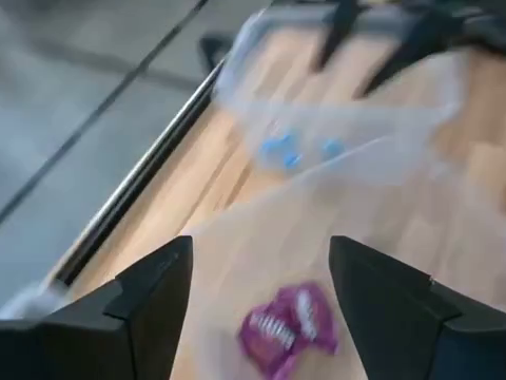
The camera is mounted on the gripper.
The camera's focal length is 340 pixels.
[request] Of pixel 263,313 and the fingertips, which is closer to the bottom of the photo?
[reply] pixel 263,313
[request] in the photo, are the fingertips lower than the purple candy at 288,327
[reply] no
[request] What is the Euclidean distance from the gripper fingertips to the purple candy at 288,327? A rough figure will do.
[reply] 0.29 metres
